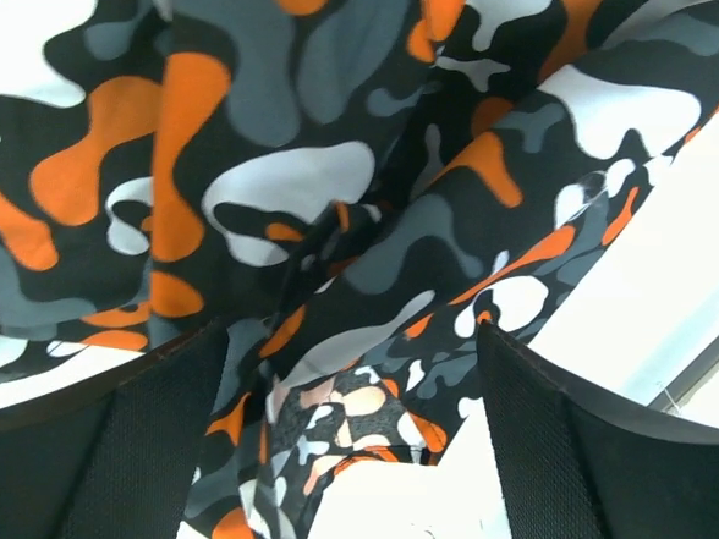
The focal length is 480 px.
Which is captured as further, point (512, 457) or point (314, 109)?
point (314, 109)

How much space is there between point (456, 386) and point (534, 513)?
0.480 ft

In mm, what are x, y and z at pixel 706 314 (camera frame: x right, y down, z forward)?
(207, 27, 280)

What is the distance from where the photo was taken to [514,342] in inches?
4.79

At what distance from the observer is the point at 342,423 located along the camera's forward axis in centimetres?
25.1

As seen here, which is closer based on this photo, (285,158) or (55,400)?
(55,400)

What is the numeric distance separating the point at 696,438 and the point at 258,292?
121 millimetres

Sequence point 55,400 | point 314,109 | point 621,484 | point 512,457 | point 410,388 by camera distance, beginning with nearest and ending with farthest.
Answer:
1. point 621,484
2. point 55,400
3. point 512,457
4. point 314,109
5. point 410,388

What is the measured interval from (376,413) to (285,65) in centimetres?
18.4

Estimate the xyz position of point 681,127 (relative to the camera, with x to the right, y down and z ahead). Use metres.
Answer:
(0.095, -0.042, 0.140)

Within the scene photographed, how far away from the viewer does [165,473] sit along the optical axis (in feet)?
0.348

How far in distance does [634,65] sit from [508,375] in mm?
95

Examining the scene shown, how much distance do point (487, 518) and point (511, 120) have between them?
0.301 m

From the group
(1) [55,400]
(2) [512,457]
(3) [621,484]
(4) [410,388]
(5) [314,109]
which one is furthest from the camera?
(4) [410,388]

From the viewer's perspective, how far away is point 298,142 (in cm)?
13.4

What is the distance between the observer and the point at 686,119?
13.8 centimetres

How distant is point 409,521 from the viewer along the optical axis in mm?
322

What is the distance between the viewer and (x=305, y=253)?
149mm

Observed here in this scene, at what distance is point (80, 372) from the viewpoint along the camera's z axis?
196 mm

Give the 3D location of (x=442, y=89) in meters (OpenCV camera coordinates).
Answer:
(0.031, -0.067, 0.178)

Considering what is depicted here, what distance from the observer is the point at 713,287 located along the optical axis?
0.888ft

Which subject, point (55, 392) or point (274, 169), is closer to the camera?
point (55, 392)

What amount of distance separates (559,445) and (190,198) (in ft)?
0.358
